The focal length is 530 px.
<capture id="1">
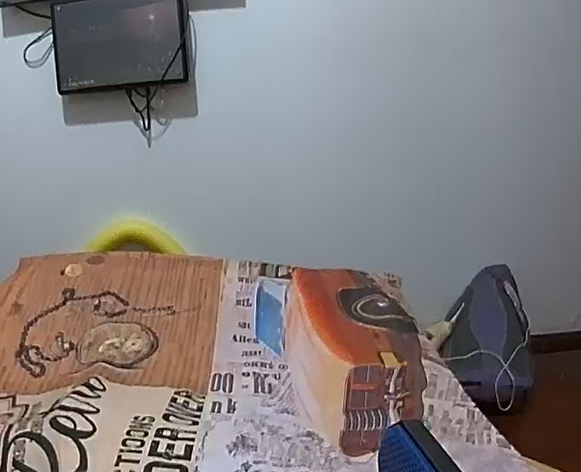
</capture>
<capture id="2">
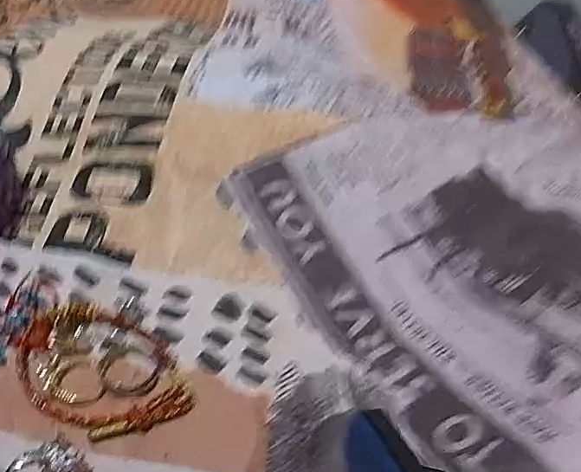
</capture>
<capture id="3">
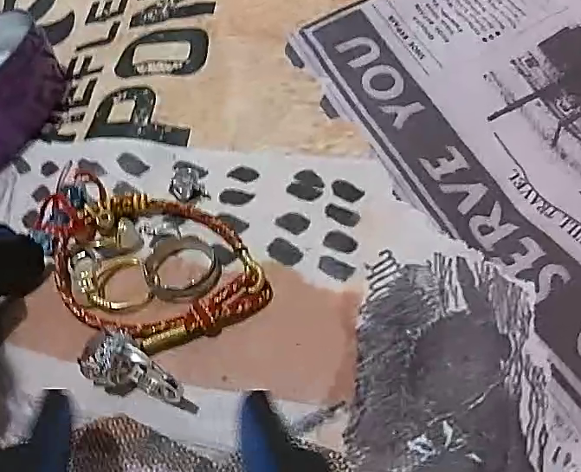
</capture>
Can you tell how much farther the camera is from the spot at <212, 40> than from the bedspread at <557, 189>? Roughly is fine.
46 millimeters

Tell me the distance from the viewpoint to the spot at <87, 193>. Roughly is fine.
176 millimeters

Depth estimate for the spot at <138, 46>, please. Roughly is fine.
214 millimeters

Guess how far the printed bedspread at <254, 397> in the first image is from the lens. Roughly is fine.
679 millimeters

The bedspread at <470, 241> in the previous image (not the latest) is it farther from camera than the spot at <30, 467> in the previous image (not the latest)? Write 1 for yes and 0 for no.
1

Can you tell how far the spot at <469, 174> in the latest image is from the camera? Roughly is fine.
172 millimeters

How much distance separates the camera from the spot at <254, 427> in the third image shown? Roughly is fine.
106 millimeters

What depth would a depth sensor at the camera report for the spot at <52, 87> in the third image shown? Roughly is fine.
202 millimeters

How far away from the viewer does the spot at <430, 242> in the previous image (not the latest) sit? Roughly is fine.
249 millimeters

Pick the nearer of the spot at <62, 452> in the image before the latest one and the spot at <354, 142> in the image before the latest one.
The spot at <62, 452> in the image before the latest one

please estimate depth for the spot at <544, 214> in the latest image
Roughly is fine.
157 millimeters

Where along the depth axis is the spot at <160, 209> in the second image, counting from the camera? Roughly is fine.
239 millimeters

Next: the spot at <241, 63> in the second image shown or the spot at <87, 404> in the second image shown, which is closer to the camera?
The spot at <87, 404> in the second image shown

